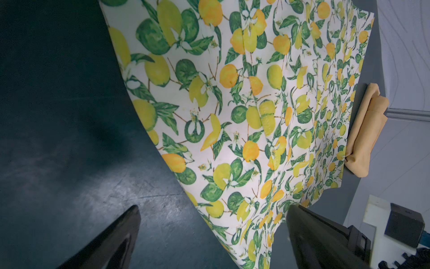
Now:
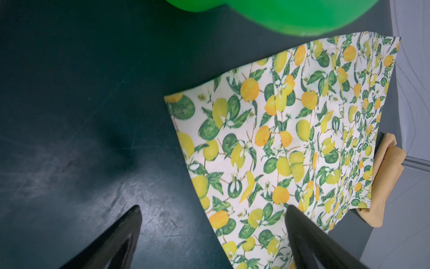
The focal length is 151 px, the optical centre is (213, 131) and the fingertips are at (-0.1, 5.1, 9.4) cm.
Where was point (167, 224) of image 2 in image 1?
[141, 185]
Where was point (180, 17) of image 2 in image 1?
out of view
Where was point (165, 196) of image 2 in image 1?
[132, 154]
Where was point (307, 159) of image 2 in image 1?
[278, 110]
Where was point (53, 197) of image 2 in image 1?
out of view
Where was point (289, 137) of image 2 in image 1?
[259, 85]
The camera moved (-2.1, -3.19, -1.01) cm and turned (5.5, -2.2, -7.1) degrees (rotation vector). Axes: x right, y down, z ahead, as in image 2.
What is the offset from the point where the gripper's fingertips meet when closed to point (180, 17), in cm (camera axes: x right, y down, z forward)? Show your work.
In image 1: out of view, so can't triangulate
Depth: about 11.2 cm
Right of the camera: about -2.4 cm
Down from the camera: about -7.9 cm
From the fingertips = (right, down, depth) - fingertips = (-2.4, -7.9, 11.2) - (-0.1, 5.1, 9.4) = (-2.3, -13.0, 1.8) cm
Between the fingers? no
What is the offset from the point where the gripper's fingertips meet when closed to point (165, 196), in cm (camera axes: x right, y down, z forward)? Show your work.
In image 1: (132, 154)
Lens distortion: small
With the camera's turn undone = (132, 154) rotated by (-5.5, 2.2, 7.1) degrees = (135, 159)
Disparity in y = 159 - 196 = -37 px
Pixels from centre = 159 - 131 = 28 px
Depth = (focal length * move down - pixels from centre * move ahead) / disparity = (151 * (-3.19) - 28 * (-1.01)) / (-37) = (-481.69 - (-28.28)) / (-37) = -453.41 / (-37) = 12.3 cm
Right of the camera: about -3.9 cm
Down from the camera: about 4.9 cm
From the fingertips = (right, down, depth) - fingertips = (-3.9, 4.9, 12.3) - (-0.1, 5.1, 9.4) = (-3.8, -0.2, 2.9) cm
Between the fingers? no
